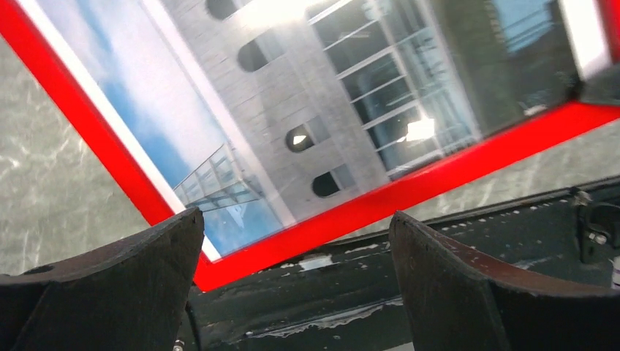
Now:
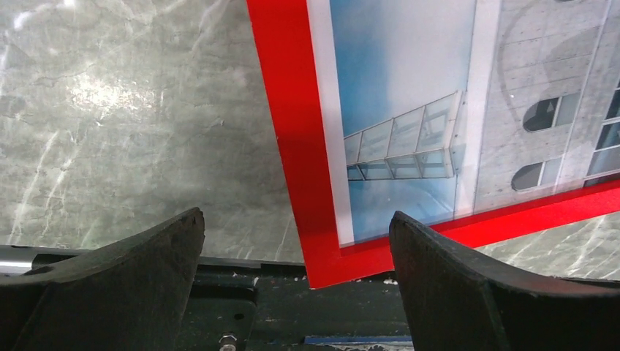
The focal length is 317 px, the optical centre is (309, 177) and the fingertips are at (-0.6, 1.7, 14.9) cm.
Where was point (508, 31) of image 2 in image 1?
[231, 100]
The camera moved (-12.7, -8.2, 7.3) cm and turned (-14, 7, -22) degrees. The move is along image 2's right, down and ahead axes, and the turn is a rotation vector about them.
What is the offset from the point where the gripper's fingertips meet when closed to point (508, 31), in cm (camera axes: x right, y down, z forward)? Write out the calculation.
Match in image 1: (231, 100)
Lens distortion: small
Corrected for the turn = (231, 100) rotated by (14, -7, 22) degrees = (235, -28)
Shift in x = 235 − 508 = -273 px
Pixels from centre = 235 − 309 = -74 px
Depth = (focal length × move right − pixels from centre × move ahead) / shift = (317 × (-12.7) − (-74) × 7.3) / (-273) = (-4025.9 − (-540.2)) / (-273) = -3485.7 / (-273) = 12.8 cm
Right of the camera ≈ 8.2 cm
Down from the camera ≈ -6.0 cm
From the fingertips = (right, down, depth) − fingertips = (8.2, -6.0, 12.8) − (-0.6, 1.7, 14.9) = (8.8, -7.7, -2.1) cm
Between the fingers? no
